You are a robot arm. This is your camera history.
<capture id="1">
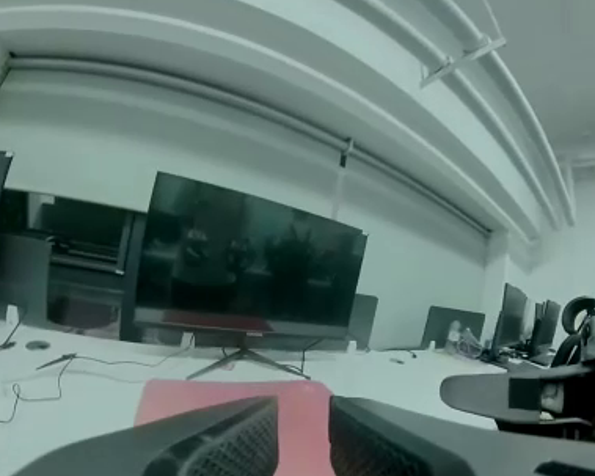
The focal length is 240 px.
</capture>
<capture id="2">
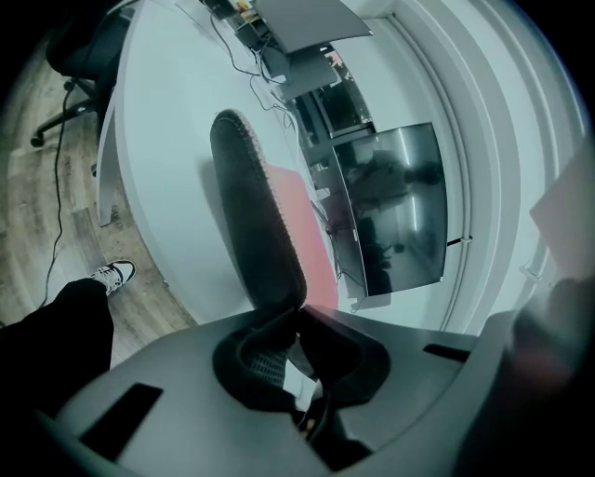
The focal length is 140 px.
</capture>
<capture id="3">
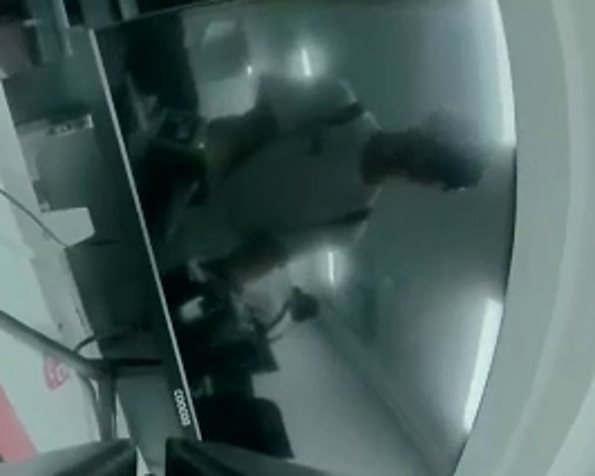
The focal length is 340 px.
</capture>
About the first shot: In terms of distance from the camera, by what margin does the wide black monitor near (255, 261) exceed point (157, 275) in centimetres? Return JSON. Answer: {"value_cm": 9.9}
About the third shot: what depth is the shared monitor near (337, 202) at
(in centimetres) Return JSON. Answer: {"value_cm": 27.5}
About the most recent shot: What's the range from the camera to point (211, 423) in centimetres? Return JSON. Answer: {"value_cm": 28.6}
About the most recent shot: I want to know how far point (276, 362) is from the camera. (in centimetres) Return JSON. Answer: {"value_cm": 29.3}
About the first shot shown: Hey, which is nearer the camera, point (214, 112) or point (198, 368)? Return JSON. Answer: {"value": "point (198, 368)"}
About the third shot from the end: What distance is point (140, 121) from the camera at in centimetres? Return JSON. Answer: {"value_cm": 91.1}
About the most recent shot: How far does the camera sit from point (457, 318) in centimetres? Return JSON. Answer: {"value_cm": 36.3}
